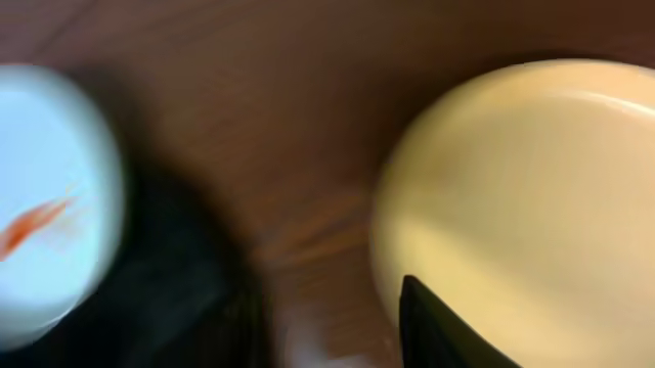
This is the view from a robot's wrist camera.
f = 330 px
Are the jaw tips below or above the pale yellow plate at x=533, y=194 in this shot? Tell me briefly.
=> In the shot, the jaw tips are below the pale yellow plate at x=533, y=194.
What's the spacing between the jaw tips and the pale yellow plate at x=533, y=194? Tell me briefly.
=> Straight-line range from the fingertips to the pale yellow plate at x=533, y=194: 15.7 cm.
